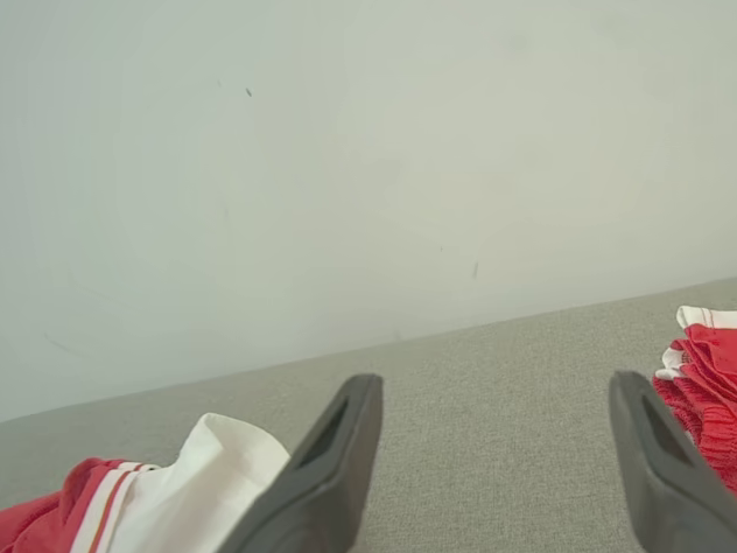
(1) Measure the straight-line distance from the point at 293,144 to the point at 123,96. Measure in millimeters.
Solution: 183 mm
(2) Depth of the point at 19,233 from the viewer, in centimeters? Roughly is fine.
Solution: 79 cm
